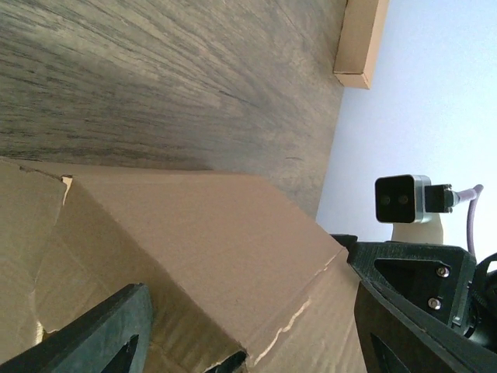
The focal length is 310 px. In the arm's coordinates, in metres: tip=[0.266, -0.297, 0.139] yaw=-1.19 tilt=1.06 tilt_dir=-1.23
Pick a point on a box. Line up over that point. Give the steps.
Box: at (244, 276)
Where the gripper would land: (208, 280)
Offset right in the image ~ 0.018 m
Offset up in the image ~ -0.012 m
Image right, in the arm's axes = (cos(yaw), sin(yaw)) = (cos(-1.19), sin(-1.19)) = (0.372, -0.928)
Image up, in the arm's axes = (-sin(yaw), cos(yaw)) = (0.928, 0.372)
Move = offset right * image right + offset up * image up = 0.018 * (0.372, -0.928) + (-0.012) * (0.928, 0.372) = (-0.004, -0.021) m
Goal = tip + move = (0.266, -0.297) + (-0.004, -0.021) = (0.262, -0.318) m
Distance to move = sqrt((-0.004)**2 + (-0.021)**2) = 0.021 m
Lined up already (within 0.02 m)? 0.021 >= 0.02, so no
